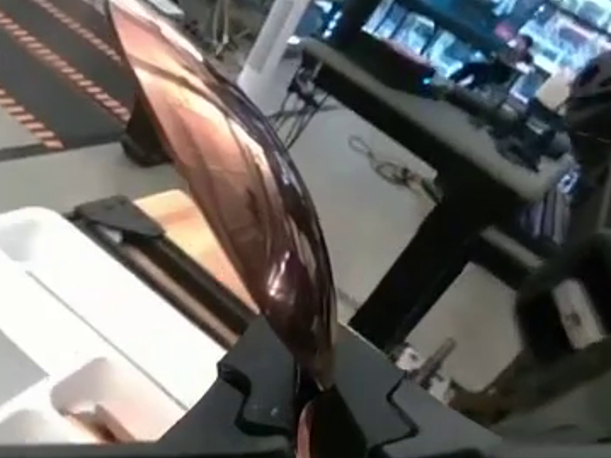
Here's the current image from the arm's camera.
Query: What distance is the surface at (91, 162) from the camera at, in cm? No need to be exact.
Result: 217 cm.
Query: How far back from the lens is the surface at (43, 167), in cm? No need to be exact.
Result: 199 cm.
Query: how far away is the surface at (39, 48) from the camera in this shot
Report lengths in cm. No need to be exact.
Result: 277 cm.
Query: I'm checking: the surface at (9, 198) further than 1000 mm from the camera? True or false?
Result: True.
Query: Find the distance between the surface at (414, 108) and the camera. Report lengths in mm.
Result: 933 mm.
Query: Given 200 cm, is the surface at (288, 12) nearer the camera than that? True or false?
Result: False.
